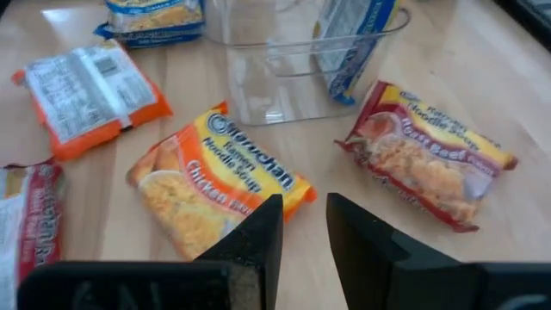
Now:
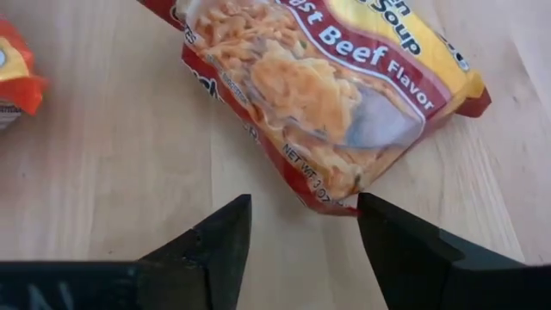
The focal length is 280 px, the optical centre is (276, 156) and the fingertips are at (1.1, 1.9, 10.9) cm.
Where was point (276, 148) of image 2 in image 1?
[433, 205]
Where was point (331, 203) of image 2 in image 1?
[467, 225]
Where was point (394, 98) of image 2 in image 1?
[476, 173]
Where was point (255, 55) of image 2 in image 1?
[408, 164]
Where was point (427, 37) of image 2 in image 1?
[480, 141]
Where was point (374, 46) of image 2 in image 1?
[458, 150]
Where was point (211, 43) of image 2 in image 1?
[381, 160]
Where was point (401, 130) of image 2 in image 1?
[484, 187]
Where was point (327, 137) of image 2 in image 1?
[456, 196]
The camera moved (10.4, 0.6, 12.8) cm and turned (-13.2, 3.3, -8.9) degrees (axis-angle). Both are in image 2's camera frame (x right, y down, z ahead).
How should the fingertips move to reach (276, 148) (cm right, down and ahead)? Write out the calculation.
In image 1: (433, 205)
Lens distortion: small
Without the rotation = (433, 205) rotated by (13.2, -3.3, 8.9) degrees = (405, 161)
Disparity in x = 405 − 276 = 129 px
Pixels from centre = 405 − 276 = 129 px
Depth = (focal length × move right − pixels from centre × move ahead) / disparity = (280 × 10.4 − 129 × 12.8) / 129 = (2912 − 1651.2) / 129 = 1260.8 / 129 = 9.8 cm
Right of the camera = (x − centre x) × depth / focal length = (276 − 276) × 9.8 / 280 = 0.0 cm
Down from the camera = (y − centre y) × depth / focal length = (148 − 156) × 9.8 / 280 = -0.3 cm
From the fingertips = (right, down, depth) − fingertips = (0.0, -0.3, 9.8) − (1.1, 1.9, 10.9) = (-1.1, -2.2, -1.1) cm
Between the fingers? no
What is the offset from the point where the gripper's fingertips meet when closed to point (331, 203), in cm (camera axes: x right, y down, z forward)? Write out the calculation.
In image 1: (467, 225)
Lens distortion: small
Without the rotation = (467, 225) rotated by (13.2, -3.3, 8.9) degrees = (430, 183)
Disparity in x = 430 − 331 = 99 px
Pixels from centre = 430 − 276 = 154 px
Depth = (focal length × move right − pixels from centre × move ahead) / disparity = (280 × 10.4 − 154 × 12.8) / 99 = (2912 − 1971.2) / 99 = 940.8 / 99 = 9.5 cm
Right of the camera = (x − centre x) × depth / focal length = (331 − 276) × 9.5 / 280 = 1.9 cm
Down from the camera = (y − centre y) × depth / focal length = (203 − 156) × 9.5 / 280 = 1.6 cm
From the fingertips = (right, down, depth) − fingertips = (1.9, 1.6, 9.5) − (1.1, 1.9, 10.9) = (0.8, -0.3, -1.4) cm
Between the fingers? yes
